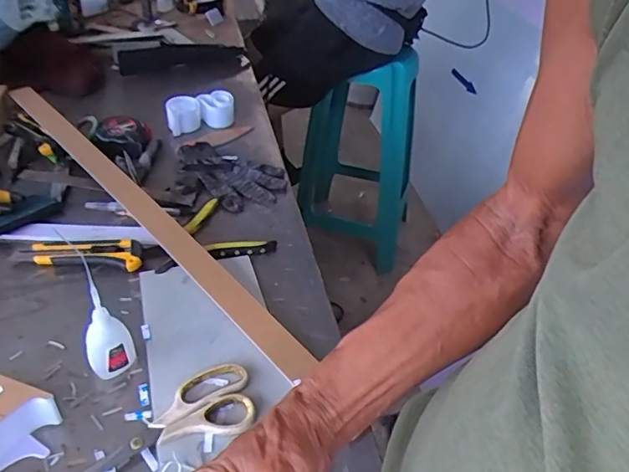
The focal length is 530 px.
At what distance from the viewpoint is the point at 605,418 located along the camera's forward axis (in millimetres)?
224

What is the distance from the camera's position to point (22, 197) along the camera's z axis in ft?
2.43

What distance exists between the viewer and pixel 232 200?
0.78 m

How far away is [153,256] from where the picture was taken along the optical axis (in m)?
0.67

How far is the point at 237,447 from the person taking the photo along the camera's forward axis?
309 millimetres

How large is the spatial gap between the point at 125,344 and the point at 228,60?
2.826ft

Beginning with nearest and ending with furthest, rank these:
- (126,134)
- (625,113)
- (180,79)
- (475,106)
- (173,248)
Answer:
(625,113), (173,248), (126,134), (180,79), (475,106)

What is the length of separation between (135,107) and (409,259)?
117.2 cm

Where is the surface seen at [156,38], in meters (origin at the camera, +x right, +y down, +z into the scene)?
(-0.356, -0.447, 1.189)

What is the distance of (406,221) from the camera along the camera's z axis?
6.421 feet

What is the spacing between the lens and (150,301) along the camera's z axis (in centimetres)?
61.7

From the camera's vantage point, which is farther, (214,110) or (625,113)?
(214,110)

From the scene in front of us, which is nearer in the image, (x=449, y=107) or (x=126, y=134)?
(x=126, y=134)

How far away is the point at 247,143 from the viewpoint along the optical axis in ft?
3.06

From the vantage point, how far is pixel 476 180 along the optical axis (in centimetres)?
224.8

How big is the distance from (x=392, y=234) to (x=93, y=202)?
1278 mm

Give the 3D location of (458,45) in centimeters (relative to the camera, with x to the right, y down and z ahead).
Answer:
(48.0, -63.3, 175.2)

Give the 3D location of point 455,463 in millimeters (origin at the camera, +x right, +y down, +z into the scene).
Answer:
(72, 116, 269)

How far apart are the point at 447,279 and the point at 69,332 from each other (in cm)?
41.2

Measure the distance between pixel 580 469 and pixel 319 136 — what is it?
163.9cm

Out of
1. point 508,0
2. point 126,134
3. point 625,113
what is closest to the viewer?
point 625,113

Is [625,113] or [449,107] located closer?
[625,113]

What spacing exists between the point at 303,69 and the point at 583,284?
4.098 ft
